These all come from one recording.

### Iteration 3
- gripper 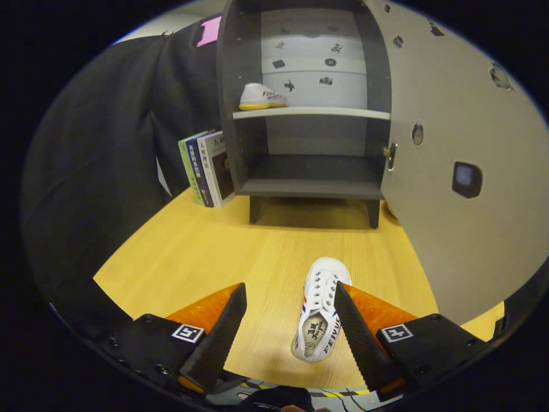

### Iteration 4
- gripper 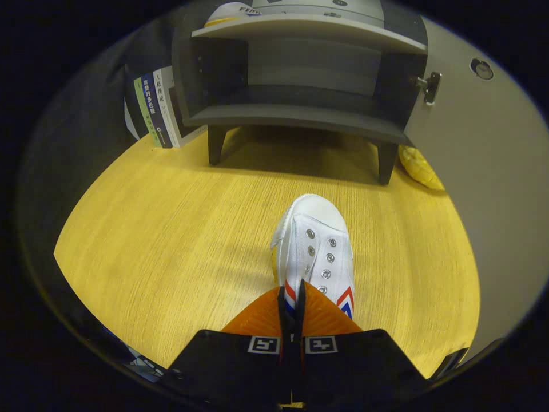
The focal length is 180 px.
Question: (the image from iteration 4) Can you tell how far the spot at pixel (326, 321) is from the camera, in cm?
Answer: 8.2

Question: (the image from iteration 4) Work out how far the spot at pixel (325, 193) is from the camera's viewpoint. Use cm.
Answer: 35.1


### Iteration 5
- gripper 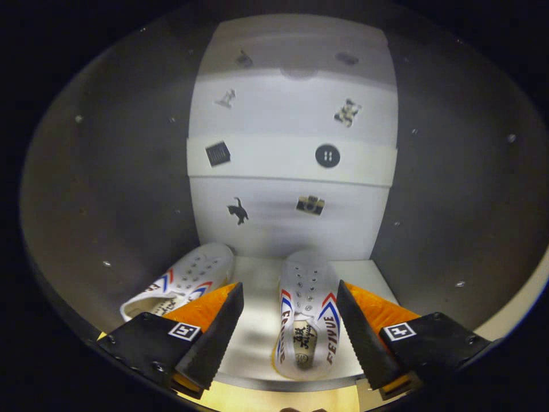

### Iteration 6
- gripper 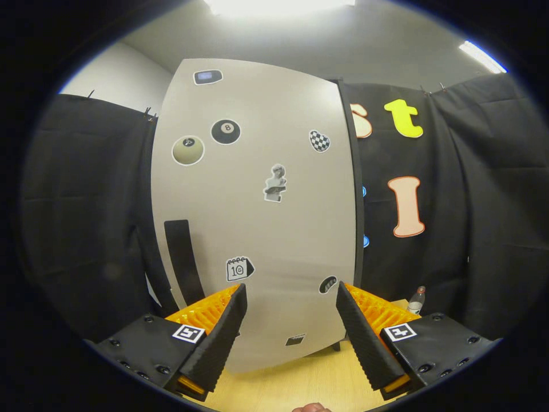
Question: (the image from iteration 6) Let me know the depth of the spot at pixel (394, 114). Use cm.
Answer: 70.3

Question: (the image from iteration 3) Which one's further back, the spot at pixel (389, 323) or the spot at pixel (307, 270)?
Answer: spot at pixel (307, 270)

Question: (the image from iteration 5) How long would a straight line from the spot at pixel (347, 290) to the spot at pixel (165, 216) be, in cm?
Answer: 30.2

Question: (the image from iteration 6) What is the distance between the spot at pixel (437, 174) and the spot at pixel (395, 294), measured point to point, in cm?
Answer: 75.0

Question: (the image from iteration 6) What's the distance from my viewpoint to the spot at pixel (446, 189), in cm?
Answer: 61.7

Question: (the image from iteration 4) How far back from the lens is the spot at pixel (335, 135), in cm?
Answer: 53.6

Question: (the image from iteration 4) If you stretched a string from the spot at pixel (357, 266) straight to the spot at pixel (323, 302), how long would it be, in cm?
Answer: 16.7

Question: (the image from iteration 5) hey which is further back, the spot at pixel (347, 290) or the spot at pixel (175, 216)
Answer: spot at pixel (175, 216)

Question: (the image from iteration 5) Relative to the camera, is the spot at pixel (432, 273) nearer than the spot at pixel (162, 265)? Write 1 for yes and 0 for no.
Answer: 1

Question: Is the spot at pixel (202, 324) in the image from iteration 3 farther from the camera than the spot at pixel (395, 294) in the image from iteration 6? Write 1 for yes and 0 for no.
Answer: 0

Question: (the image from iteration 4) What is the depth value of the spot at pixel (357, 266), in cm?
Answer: 24.1

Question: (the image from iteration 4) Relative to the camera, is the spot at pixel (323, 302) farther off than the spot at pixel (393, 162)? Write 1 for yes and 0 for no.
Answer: 0

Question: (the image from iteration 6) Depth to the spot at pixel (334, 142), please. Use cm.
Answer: 32.8

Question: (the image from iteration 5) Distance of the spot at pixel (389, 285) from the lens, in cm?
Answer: 26.5

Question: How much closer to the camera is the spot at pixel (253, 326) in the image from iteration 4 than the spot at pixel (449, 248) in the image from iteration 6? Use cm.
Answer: 51.2

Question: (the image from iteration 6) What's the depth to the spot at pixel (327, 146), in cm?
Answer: 32.1

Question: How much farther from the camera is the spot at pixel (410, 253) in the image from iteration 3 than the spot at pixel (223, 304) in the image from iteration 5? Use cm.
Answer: 14.5

